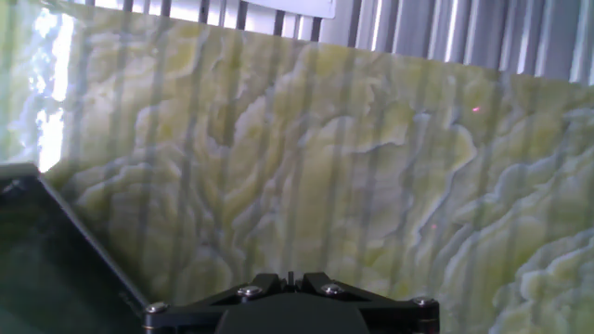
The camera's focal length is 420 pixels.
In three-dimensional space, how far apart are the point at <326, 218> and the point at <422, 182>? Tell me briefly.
Roughly 10.9 cm in a straight line.
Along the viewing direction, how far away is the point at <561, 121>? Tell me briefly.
42.1 cm from the camera.
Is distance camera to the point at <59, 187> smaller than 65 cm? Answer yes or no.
Yes.
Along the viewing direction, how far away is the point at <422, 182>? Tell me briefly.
43.9 cm.
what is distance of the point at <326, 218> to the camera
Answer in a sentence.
I'd say 45.4 cm.
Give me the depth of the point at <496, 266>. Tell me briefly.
Estimated at 43.6 cm.
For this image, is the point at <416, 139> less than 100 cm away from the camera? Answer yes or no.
Yes.
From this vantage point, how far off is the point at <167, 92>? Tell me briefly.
About 46.5 cm.
